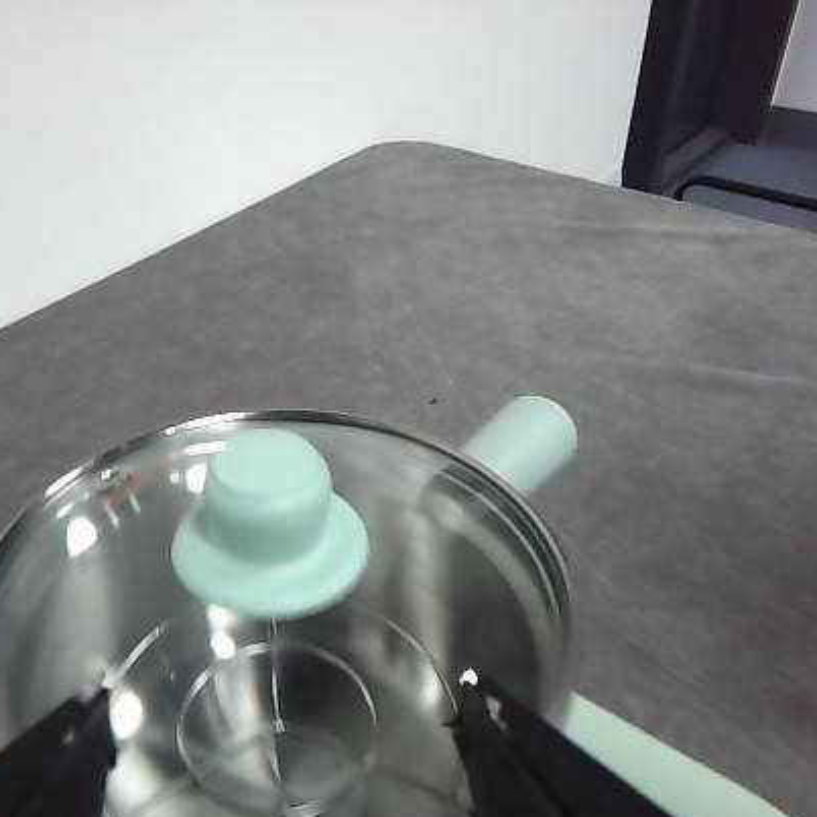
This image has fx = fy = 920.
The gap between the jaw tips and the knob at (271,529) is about 9cm.
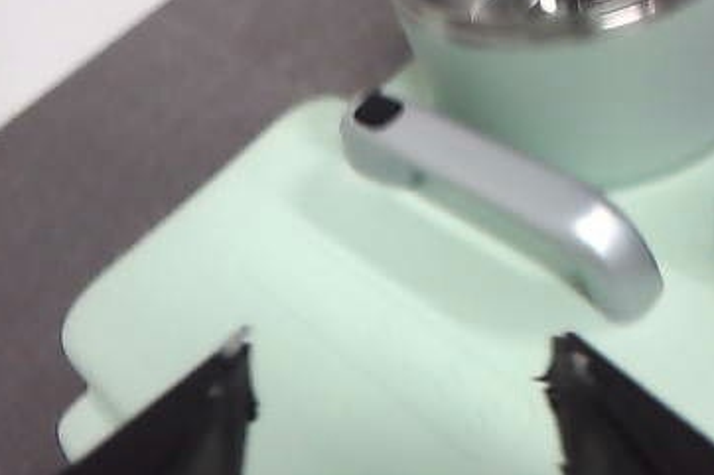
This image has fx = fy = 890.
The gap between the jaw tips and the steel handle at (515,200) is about 17cm.
